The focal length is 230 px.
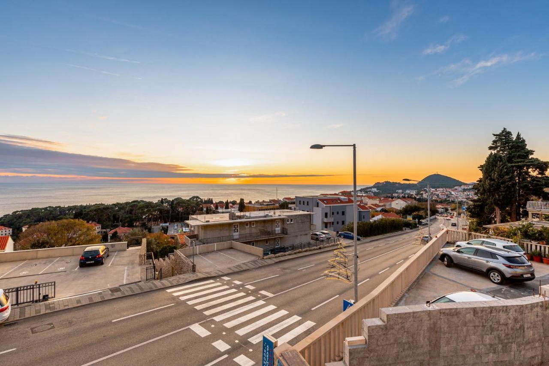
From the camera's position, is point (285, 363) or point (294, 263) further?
point (294, 263)

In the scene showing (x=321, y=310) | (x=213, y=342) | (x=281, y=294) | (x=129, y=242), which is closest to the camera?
(x=213, y=342)

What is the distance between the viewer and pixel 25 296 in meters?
13.3

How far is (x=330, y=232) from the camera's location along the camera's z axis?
4475 cm

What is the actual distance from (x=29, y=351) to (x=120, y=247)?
19093mm

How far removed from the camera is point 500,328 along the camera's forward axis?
508 cm

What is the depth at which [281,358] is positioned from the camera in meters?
4.10

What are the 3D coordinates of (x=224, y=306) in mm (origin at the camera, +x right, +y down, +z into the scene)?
(-2472, 6164, 11703)

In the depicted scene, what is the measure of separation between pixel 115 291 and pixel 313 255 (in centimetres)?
1717

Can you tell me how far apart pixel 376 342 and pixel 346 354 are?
602 millimetres

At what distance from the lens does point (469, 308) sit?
4.84 m

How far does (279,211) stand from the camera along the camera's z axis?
40.7 meters

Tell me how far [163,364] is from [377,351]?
22.1 ft

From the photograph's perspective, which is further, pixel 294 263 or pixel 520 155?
pixel 520 155

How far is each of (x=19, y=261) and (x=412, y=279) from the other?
29.9 metres

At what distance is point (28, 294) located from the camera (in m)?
13.5

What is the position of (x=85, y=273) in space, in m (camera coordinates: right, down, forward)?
(-14.00, 6.72, 17.34)

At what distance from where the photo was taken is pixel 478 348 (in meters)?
4.98

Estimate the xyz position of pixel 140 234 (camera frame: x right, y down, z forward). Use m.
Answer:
(-27.97, 10.65, 48.94)

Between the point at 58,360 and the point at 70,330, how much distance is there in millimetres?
2170

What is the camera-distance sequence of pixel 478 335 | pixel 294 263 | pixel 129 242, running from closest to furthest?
1. pixel 478 335
2. pixel 294 263
3. pixel 129 242

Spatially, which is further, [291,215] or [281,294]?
[291,215]

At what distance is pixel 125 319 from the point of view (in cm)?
1039
